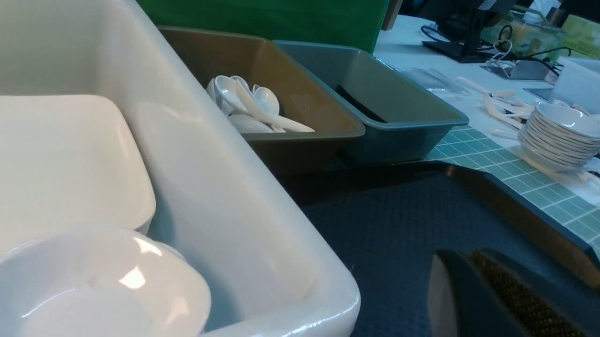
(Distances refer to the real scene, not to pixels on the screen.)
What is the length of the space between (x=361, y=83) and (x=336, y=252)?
47.4cm

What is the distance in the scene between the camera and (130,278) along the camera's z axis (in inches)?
11.65

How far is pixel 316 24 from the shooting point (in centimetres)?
80.1

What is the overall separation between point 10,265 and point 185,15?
1.632 ft

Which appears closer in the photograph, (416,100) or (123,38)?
(123,38)

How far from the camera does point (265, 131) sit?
0.568 m

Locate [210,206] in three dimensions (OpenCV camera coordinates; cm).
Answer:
(-7.2, 2.6, 33.5)

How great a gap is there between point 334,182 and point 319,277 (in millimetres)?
351

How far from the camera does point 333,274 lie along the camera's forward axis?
0.229m

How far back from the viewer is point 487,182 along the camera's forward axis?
64.9cm

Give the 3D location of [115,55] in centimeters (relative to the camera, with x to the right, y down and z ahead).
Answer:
(-22.1, -14.0, 50.4)

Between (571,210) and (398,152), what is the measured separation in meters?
0.305

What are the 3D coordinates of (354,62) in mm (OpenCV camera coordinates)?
(106, -225, 859)

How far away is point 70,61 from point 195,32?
204 millimetres

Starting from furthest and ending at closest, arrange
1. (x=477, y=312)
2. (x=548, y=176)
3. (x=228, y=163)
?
(x=548, y=176), (x=228, y=163), (x=477, y=312)

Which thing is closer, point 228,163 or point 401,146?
point 228,163

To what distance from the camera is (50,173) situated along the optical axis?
0.402 metres

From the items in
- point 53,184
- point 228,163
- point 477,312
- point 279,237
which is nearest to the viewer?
point 477,312

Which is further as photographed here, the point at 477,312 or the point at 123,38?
the point at 123,38

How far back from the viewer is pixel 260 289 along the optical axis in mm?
272

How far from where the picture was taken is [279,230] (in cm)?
25.6

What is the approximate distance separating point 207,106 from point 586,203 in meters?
0.687

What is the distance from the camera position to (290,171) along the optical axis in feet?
1.748
